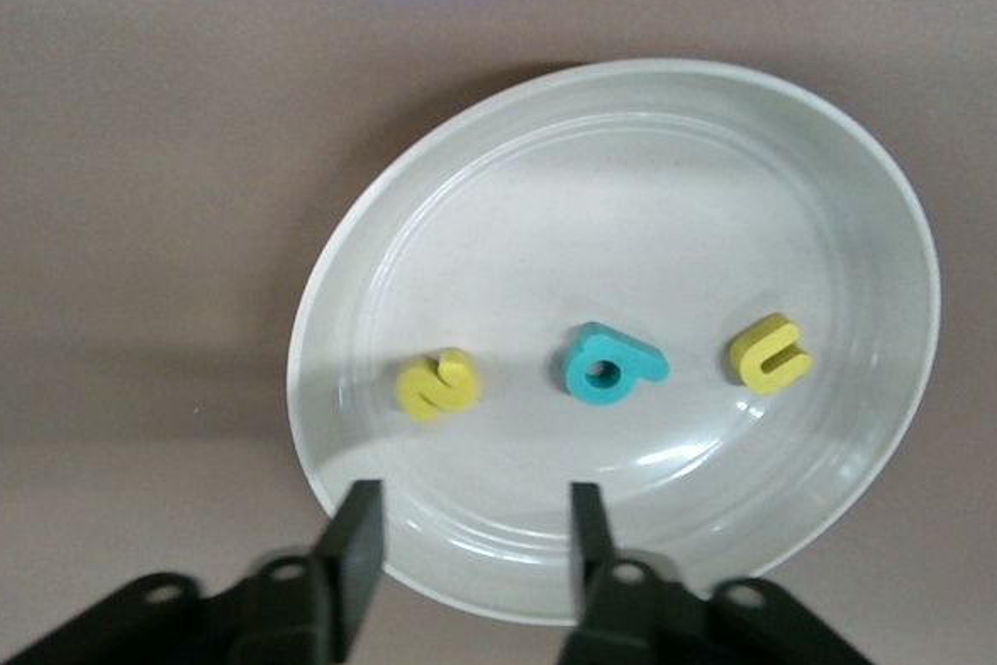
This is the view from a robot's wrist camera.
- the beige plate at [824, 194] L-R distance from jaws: right: 10 cm
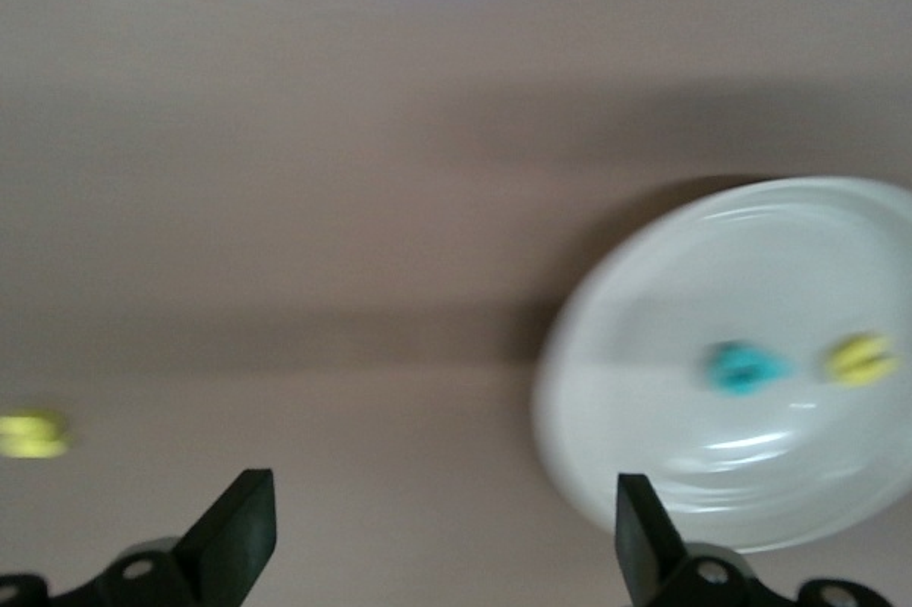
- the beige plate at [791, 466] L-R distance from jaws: right: 17 cm
